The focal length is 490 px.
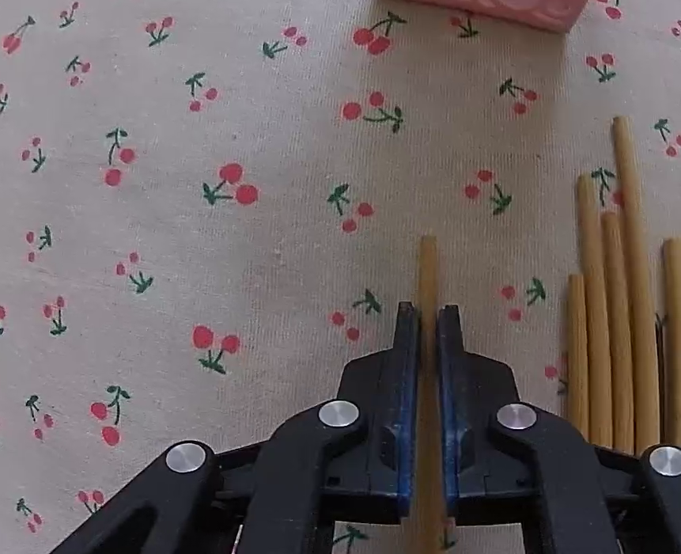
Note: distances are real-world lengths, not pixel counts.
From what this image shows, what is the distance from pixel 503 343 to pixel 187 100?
118mm

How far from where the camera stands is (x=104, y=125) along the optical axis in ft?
0.47

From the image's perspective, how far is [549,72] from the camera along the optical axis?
13.3 centimetres

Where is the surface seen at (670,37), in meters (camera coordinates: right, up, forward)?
(0.117, 0.084, 0.130)

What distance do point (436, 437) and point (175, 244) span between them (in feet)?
0.29

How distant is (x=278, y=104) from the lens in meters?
0.14

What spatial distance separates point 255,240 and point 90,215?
5.7 centimetres

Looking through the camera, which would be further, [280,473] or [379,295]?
[379,295]

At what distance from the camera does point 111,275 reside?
5.38 inches

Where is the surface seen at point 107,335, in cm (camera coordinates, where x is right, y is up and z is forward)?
(-7.0, -2.0, 13.5)

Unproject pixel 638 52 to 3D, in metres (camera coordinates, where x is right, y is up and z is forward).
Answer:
(0.100, 0.075, 0.130)

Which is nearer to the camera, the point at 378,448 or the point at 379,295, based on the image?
the point at 378,448

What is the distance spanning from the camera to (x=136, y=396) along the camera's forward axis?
132 millimetres

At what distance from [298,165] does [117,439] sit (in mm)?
99

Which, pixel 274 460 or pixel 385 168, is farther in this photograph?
pixel 385 168

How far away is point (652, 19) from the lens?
13.1 centimetres

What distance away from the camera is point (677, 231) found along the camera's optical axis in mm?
123

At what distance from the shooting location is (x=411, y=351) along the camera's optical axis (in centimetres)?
10.2

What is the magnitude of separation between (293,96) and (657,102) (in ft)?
0.39

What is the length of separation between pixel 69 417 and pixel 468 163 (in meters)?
0.14

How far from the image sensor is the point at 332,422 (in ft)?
0.26
